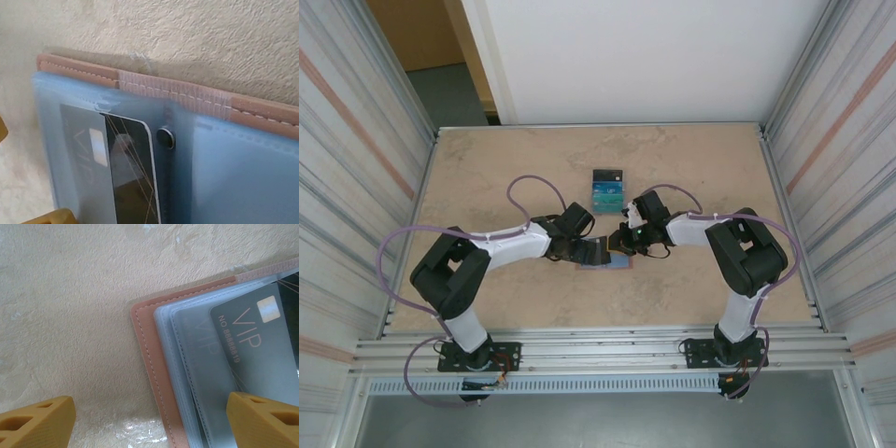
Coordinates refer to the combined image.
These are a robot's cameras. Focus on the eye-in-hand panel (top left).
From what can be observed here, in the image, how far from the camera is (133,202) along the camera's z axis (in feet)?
0.330

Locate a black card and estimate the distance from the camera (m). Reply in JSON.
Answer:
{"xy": [136, 191], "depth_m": 0.098}

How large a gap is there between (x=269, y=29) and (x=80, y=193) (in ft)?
0.300

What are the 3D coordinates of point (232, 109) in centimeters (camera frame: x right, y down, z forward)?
(2.0, -0.1, 8.2)

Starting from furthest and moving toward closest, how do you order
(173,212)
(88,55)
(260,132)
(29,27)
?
1. (29,27)
2. (88,55)
3. (173,212)
4. (260,132)

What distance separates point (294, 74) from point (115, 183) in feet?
0.204

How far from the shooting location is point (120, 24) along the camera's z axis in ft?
0.359

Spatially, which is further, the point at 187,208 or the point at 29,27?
the point at 29,27

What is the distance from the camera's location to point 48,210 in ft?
0.641

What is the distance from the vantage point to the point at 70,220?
0.131m

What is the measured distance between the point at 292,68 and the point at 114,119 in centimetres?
4.9

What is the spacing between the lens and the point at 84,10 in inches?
4.85

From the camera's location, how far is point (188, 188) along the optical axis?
0.089 m

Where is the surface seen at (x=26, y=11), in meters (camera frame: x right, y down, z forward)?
(-0.055, -0.044, 0.158)

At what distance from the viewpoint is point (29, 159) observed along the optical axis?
7.85 inches

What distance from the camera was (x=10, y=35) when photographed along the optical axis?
0.585 ft

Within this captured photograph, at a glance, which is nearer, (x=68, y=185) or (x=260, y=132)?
(x=260, y=132)

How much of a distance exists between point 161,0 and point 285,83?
0.041 metres
